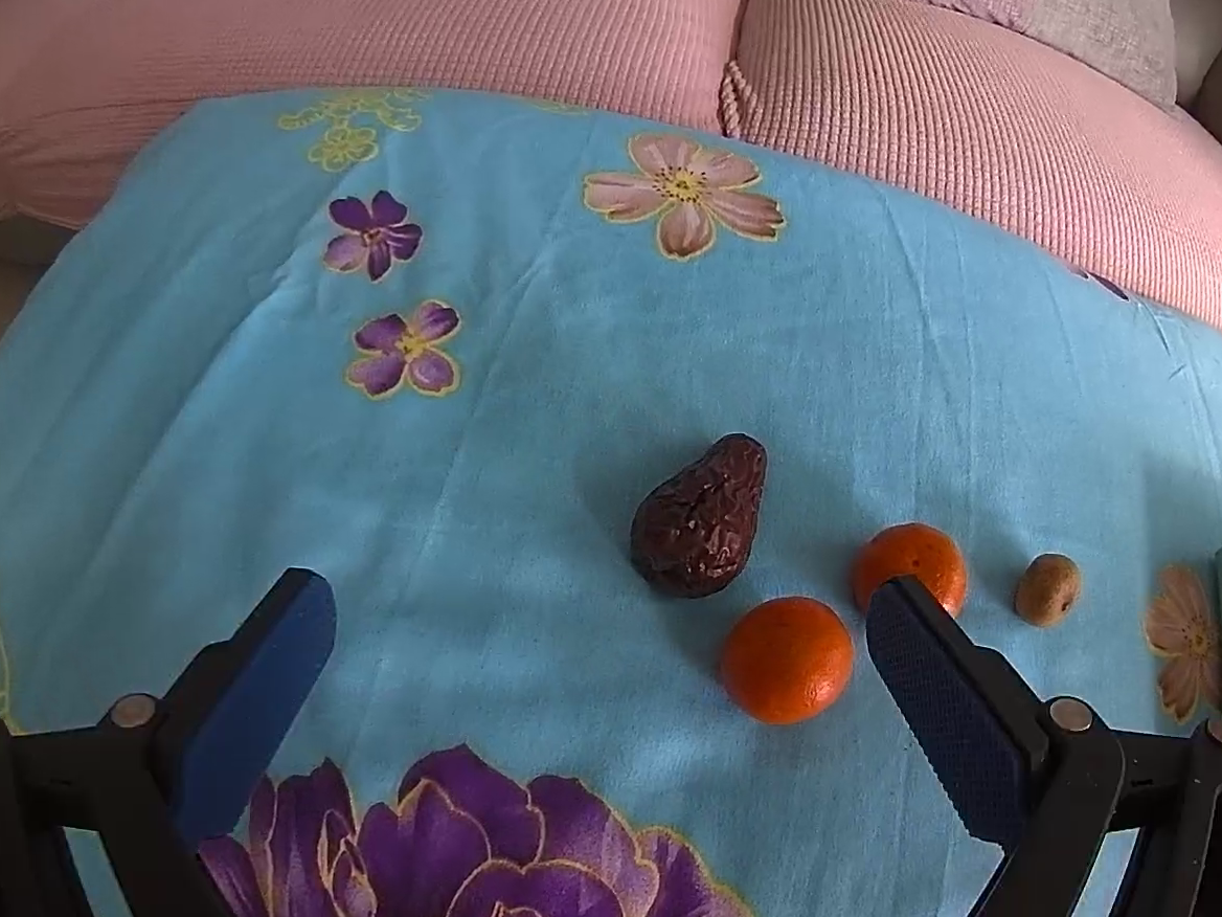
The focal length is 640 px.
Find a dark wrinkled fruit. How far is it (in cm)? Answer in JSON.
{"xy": [692, 529], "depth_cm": 16.7}
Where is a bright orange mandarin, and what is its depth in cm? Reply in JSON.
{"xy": [785, 666], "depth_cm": 14.7}
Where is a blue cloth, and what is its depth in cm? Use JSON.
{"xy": [175, 430], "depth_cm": 18.8}
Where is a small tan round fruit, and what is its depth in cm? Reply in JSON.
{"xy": [1046, 590], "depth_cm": 17.0}
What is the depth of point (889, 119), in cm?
36.5
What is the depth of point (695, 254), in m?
0.26
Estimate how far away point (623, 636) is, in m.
0.17
